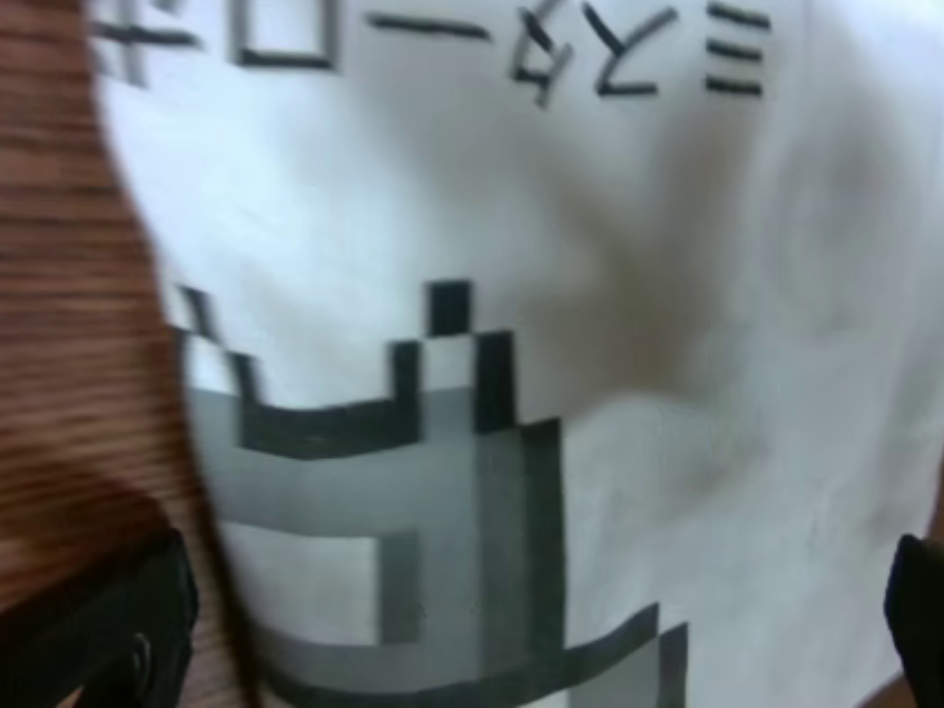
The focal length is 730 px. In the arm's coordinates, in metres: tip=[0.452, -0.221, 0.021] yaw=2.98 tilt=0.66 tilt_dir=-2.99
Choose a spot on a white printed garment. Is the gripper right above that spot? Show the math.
White printed garment: pixel (578, 158)
Spot straight below the gripper: (441, 476)
Error right in the image ≈ 0.012 m
Error up in the image ≈ 0.052 m
Image right, in the arm's axes = (cos(yaw), sin(yaw)) = (cos(2.98), sin(2.98)) = (-0.987, 0.161)
Image up, in the arm's axes = (-sin(yaw), cos(yaw)) = (-0.161, -0.987)
Move = error right · image right + error up · image up = 0.012 · (-0.987, 0.161) + 0.052 · (-0.161, -0.987) = (-0.020, -0.049) m
New position = tip + move = (0.452, -0.221) + (-0.020, -0.049) = (0.432, -0.270) m
Length of the move = √((-0.020)² + (-0.049)²) = 0.053 m
Lined up (within 0.02 m)? 0.053 ≥ 0.02, so no
